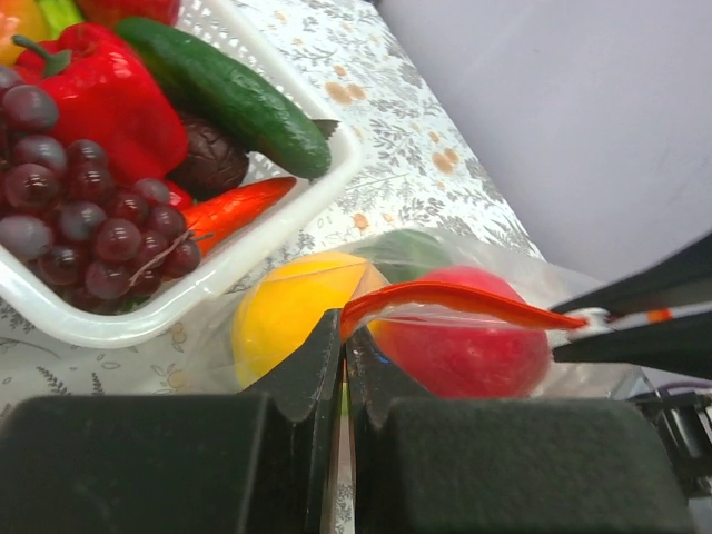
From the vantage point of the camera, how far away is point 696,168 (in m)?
0.561

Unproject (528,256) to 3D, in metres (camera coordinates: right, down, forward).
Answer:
(0.271, -0.022, 0.648)

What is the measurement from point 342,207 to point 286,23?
0.305 meters

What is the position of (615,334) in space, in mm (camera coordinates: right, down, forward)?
(93, 22, 149)

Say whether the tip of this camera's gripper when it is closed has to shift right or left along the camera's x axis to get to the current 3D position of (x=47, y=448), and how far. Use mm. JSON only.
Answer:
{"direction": "left", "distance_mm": 20}

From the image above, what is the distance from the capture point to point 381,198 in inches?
20.22

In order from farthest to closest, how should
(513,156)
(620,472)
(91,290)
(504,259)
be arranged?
(513,156) > (504,259) > (91,290) > (620,472)

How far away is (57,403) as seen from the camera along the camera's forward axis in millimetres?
33

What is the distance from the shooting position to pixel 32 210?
0.598 feet

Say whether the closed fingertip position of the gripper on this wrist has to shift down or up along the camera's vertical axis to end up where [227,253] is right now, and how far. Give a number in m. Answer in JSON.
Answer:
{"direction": "up", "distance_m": 0.028}

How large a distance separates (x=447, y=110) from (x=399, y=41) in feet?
0.561

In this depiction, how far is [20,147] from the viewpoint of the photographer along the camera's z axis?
186 mm

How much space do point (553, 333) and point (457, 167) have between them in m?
0.527

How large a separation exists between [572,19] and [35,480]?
78.3cm

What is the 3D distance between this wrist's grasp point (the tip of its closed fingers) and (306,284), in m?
0.069

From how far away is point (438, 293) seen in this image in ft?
0.441

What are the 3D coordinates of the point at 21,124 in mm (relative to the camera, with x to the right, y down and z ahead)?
(-140, -63, 185)

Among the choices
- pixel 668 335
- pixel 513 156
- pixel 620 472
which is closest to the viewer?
pixel 620 472

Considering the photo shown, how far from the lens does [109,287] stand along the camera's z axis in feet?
0.663

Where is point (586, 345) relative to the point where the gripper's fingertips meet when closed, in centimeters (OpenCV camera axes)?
(8.7, 0.9, 0.6)

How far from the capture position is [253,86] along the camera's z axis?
30.7cm

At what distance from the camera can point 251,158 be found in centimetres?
38.4

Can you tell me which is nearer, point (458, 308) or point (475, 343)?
point (458, 308)

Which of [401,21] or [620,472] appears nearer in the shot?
[620,472]

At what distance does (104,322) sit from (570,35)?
71.7 centimetres

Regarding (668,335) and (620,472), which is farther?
(668,335)

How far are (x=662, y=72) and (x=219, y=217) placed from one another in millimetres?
606
